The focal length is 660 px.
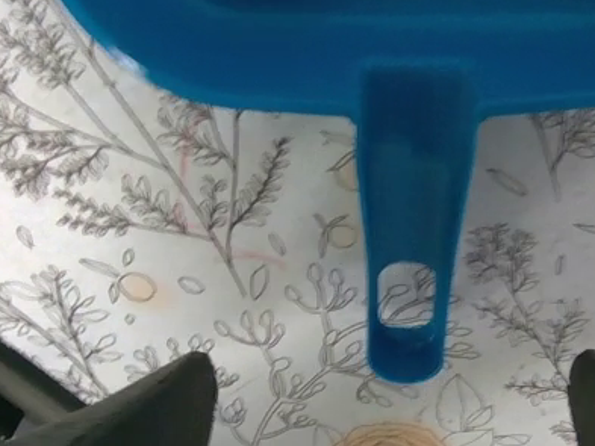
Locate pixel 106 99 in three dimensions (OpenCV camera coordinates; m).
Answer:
(-0.038, -0.025, 0.144)

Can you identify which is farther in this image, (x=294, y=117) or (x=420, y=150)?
(x=294, y=117)

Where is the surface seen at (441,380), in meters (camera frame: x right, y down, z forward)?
(0.041, 0.045, 0.182)

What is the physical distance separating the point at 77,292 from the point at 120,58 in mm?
83

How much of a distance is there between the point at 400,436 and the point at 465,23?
0.128 metres

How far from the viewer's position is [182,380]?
128mm

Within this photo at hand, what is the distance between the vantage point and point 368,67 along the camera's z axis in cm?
11.2

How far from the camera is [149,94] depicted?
0.468 feet

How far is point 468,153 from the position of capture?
0.393 feet

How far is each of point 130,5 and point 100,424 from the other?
2.64 inches

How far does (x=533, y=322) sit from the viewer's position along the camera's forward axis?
166 mm

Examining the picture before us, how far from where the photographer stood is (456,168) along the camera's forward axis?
122mm

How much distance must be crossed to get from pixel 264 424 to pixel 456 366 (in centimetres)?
6.2

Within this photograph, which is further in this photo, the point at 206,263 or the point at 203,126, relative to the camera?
the point at 206,263

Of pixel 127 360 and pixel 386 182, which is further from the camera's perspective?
pixel 127 360

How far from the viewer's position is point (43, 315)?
182 mm

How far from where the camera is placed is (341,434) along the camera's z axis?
199mm

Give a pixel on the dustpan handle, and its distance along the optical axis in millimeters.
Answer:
(408, 262), 145 millimeters
